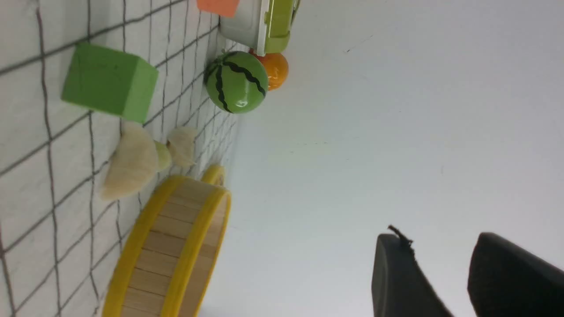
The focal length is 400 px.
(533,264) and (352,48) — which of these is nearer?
(533,264)

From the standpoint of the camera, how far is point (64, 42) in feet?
0.738

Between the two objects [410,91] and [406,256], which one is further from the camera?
[410,91]

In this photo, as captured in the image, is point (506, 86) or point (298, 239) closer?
point (506, 86)

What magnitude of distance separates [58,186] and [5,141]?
66 mm

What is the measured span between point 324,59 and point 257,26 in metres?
0.307

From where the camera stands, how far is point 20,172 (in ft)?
0.718

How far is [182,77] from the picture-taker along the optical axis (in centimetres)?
43.2

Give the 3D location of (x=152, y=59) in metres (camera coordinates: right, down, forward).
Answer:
(-0.114, -0.089, 0.343)

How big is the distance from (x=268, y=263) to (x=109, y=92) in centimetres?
81.5

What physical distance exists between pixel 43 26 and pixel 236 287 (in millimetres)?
930

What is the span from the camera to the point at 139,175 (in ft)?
1.149

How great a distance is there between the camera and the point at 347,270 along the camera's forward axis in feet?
3.099

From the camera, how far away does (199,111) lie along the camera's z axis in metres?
0.534

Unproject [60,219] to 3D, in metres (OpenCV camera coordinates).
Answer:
(-0.154, 0.038, 0.275)

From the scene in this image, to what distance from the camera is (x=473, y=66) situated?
2.302ft

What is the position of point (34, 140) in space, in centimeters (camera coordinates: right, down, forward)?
(-13.9, -1.3, 22.3)

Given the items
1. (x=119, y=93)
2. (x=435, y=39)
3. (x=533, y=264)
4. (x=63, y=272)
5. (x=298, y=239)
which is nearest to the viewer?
(x=533, y=264)

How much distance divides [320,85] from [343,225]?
32.5cm

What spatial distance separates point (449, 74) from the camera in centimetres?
71.3

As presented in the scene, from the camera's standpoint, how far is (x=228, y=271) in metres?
1.027

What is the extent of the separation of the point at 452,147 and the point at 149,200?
23.21 inches

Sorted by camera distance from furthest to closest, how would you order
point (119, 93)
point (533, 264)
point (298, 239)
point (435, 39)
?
1. point (298, 239)
2. point (435, 39)
3. point (119, 93)
4. point (533, 264)
